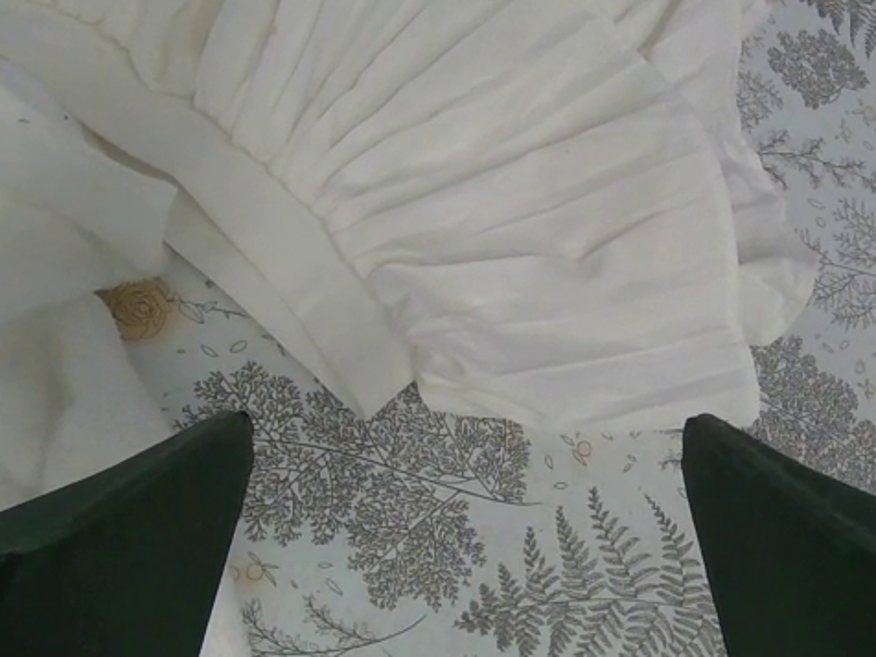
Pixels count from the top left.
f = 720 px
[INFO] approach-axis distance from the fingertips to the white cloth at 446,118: 198 mm
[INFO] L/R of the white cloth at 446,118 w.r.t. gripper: left
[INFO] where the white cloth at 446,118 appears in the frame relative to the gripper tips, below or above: above
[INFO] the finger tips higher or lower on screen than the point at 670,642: higher
